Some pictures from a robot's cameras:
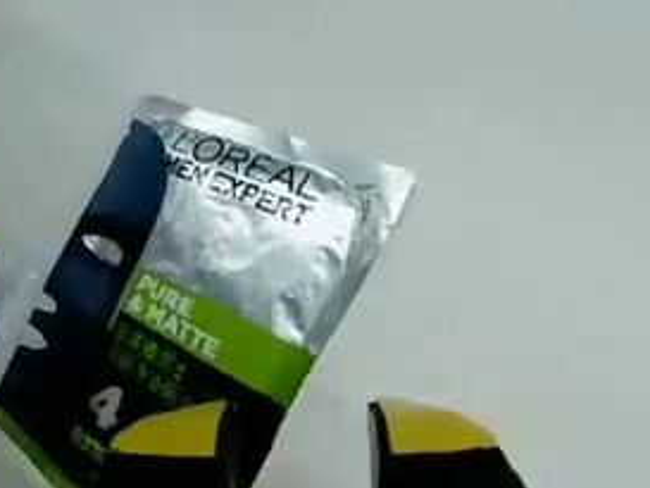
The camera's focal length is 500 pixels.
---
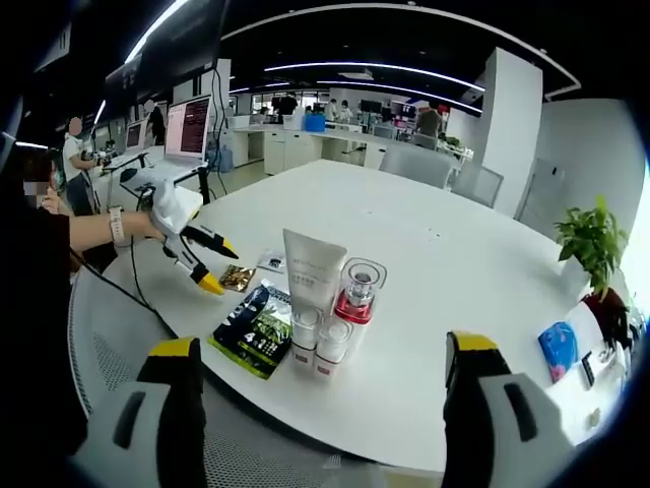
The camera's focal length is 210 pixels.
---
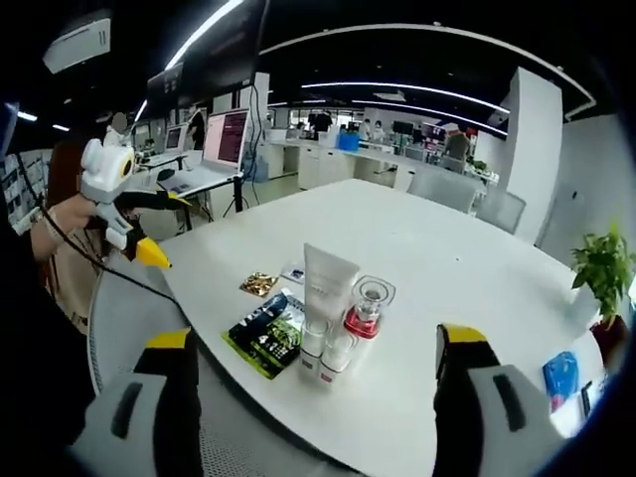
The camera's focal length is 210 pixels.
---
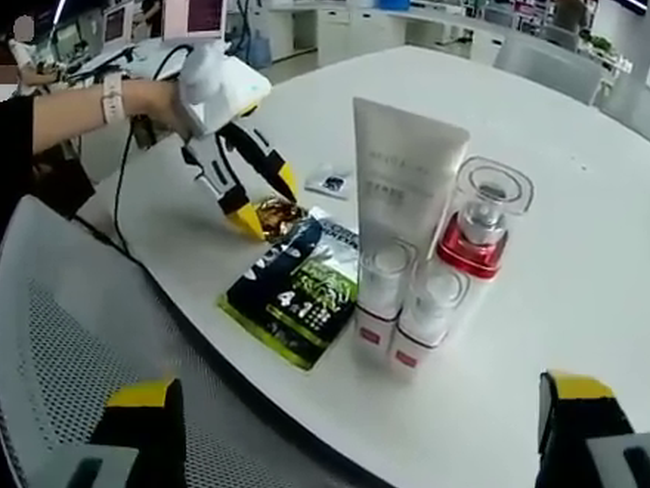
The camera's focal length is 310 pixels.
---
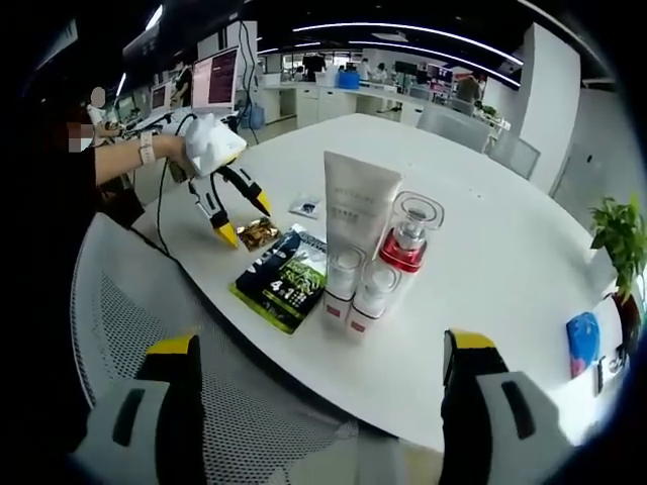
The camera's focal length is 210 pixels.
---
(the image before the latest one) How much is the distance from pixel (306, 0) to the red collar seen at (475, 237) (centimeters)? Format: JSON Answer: {"result_cm": 409}
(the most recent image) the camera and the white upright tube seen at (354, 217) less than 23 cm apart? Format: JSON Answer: {"result": true}
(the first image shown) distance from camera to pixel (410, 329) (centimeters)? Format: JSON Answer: {"result_cm": 14}
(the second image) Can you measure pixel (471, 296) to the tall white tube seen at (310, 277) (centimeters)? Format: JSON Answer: {"result_cm": 39}
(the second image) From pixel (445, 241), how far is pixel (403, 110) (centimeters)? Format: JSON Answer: {"result_cm": 477}
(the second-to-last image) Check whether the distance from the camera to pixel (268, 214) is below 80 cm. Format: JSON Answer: {"result": true}
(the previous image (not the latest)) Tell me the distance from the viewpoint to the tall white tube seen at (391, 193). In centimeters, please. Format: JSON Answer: {"result_cm": 16}
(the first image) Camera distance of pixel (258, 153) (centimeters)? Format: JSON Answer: {"result_cm": 17}
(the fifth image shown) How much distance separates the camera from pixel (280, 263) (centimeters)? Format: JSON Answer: {"result_cm": 30}
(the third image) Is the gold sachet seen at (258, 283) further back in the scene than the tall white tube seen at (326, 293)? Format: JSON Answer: {"result": true}
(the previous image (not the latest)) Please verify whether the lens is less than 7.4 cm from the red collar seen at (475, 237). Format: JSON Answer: {"result": false}
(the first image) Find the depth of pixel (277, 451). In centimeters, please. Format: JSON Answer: {"result_cm": 14}
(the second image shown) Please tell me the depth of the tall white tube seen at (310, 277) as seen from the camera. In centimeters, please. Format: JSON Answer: {"result_cm": 19}
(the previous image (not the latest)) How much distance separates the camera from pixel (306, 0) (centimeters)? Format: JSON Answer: {"result_cm": 295}
